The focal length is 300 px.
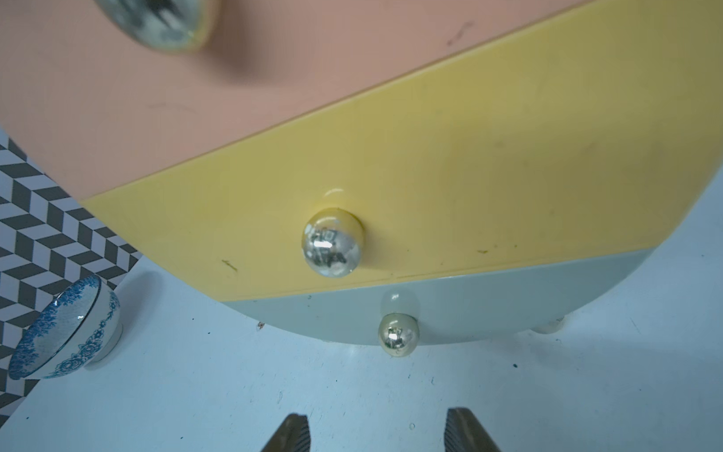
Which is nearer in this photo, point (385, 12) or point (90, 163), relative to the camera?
point (385, 12)

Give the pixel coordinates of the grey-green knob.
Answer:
[398,336]

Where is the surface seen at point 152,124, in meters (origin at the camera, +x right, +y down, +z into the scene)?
(-0.048, -0.021, 0.068)

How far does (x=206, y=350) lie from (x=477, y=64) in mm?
312

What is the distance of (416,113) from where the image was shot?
57 mm

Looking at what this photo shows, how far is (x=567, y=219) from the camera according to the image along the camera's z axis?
6.9 centimetres

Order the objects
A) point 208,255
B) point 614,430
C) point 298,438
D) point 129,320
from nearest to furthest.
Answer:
1. point 298,438
2. point 208,255
3. point 614,430
4. point 129,320

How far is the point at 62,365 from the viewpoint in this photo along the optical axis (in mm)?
292

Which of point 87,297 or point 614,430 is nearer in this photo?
point 614,430

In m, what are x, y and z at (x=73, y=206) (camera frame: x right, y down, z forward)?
(-0.436, -0.026, 0.440)

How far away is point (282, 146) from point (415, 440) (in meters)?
0.180

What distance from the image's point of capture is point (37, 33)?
57mm

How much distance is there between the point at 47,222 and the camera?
419 millimetres

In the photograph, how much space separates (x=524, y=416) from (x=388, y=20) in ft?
0.639

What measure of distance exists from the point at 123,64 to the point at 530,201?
8.9 centimetres

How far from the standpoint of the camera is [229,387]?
24.0 cm

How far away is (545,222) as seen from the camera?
71mm

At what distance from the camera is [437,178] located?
0.206 ft
